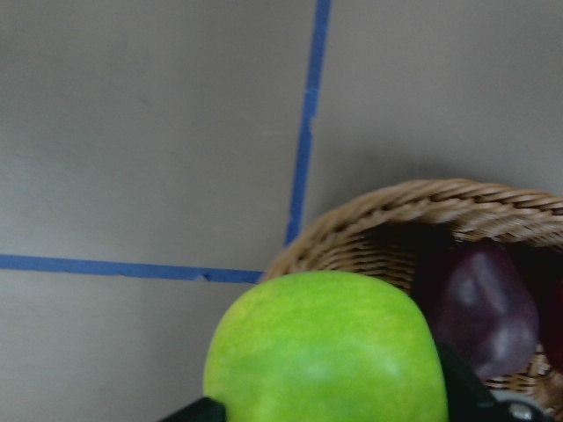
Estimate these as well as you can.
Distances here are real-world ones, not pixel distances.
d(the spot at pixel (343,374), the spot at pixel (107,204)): 20.4 cm
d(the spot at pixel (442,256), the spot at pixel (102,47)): 25.4 cm
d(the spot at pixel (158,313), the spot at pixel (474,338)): 20.8 cm
